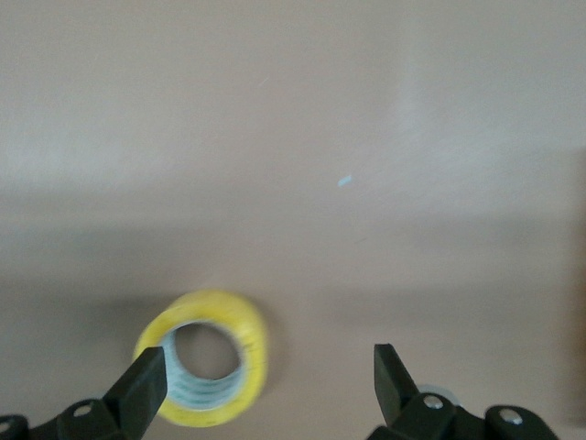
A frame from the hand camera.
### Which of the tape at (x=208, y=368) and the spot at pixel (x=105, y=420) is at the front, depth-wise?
the spot at pixel (x=105, y=420)

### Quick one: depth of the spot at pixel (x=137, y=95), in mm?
Roughly 335 mm.

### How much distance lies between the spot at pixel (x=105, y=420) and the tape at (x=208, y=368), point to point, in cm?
I get 26.8 cm.

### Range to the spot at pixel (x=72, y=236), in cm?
It's roughly 34.2 cm from the lens.

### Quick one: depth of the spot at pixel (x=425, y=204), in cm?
The camera is 34.7 cm from the spot at pixel (x=425, y=204).

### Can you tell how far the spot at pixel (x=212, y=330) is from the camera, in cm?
Close to 34.7 cm.

